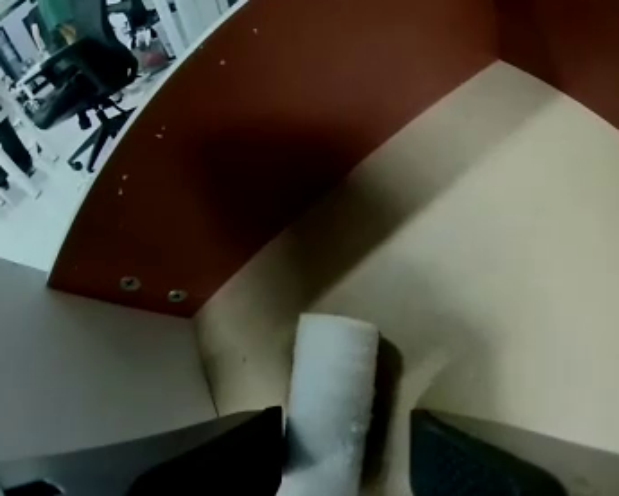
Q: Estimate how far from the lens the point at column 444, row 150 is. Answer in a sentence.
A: It's about 130 millimetres away.
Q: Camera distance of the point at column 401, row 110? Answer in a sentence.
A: Its depth is about 137 millimetres.
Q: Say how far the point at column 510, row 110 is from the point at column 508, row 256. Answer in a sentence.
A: It's about 83 millimetres.
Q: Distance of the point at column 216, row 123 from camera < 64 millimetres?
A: No
